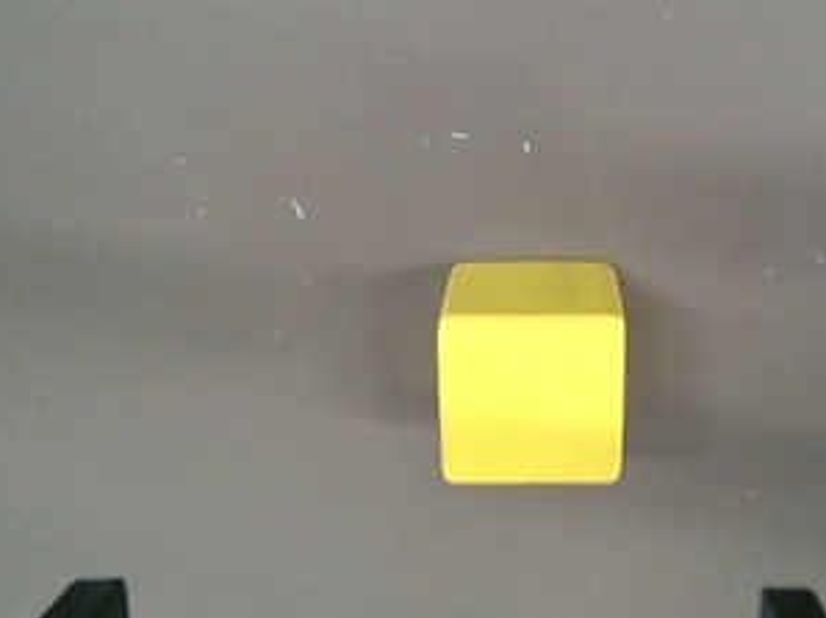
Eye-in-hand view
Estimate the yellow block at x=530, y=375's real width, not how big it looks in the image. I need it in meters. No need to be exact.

A gripper closing on the yellow block at x=530, y=375 needs an opening of about 0.05 meters.

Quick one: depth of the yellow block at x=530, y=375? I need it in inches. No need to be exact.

In camera coordinates, the yellow block at x=530, y=375 has a depth of 11 inches.

